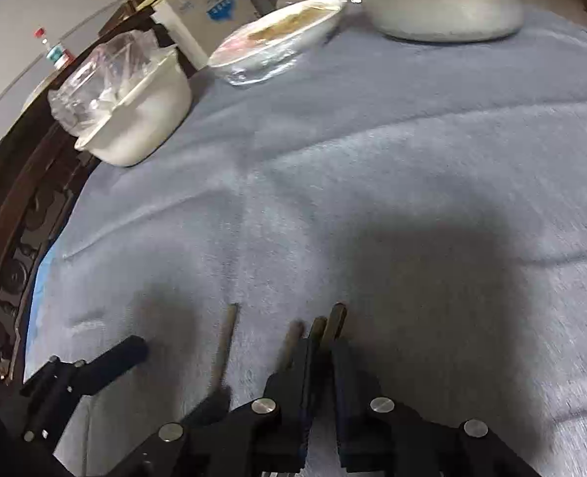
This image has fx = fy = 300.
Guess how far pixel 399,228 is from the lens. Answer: Roughly 13.9 centimeters
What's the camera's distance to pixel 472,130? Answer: Roughly 15.0 centimeters
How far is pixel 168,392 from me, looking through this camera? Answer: Roughly 15.1 centimeters
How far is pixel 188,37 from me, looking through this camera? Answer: Roughly 124.1 centimeters
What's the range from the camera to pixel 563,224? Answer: Roughly 9.9 centimeters
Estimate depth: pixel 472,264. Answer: Roughly 11.4 centimeters
